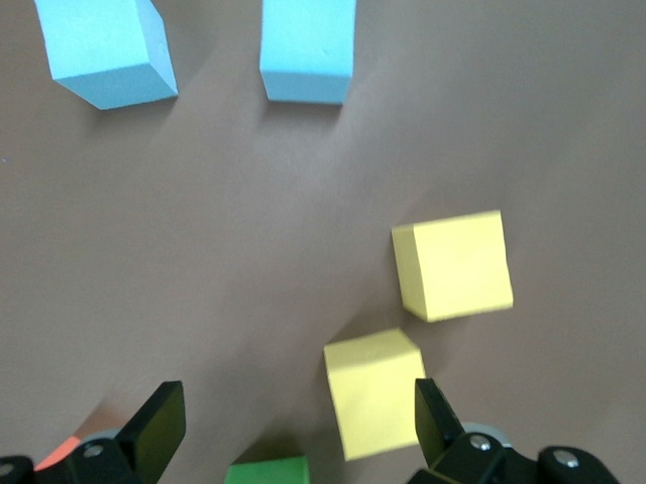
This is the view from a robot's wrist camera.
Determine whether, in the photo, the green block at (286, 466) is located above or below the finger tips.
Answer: below
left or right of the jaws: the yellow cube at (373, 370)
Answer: right
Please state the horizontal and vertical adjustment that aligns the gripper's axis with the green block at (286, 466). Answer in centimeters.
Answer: left 2 cm and down 13 cm
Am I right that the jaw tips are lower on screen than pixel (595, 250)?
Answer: yes
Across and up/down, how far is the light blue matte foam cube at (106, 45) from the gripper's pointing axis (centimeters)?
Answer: left 12 cm and up 17 cm
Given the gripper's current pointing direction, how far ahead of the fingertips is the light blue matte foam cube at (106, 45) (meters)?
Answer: roughly 0.10 m
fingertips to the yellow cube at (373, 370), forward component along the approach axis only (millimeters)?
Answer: roughly 87 mm
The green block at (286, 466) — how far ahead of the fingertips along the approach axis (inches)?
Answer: roughly 5 in
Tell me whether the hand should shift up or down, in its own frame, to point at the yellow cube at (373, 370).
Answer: down
